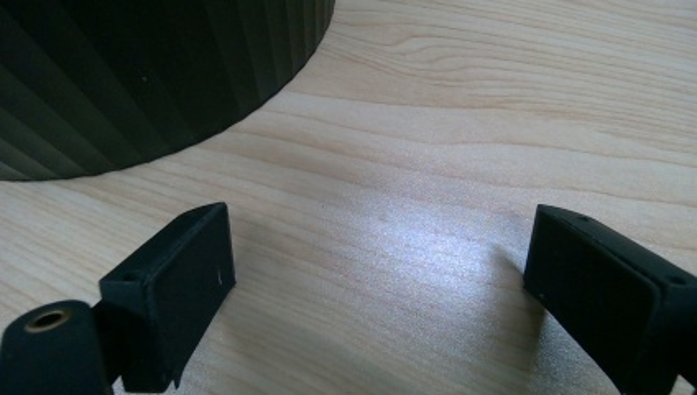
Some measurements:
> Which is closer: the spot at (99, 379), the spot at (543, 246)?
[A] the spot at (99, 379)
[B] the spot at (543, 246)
A
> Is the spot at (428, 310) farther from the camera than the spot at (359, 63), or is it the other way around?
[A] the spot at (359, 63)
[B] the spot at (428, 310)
A
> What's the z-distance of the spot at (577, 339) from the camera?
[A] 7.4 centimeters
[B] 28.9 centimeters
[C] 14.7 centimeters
A
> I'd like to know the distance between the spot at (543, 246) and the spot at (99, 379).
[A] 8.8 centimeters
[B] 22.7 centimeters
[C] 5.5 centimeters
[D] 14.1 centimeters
A
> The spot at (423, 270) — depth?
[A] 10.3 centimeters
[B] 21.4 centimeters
A
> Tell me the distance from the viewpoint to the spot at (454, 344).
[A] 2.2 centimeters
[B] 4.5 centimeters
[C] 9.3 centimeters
C
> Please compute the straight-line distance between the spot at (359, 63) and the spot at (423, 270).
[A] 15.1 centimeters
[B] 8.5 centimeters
B
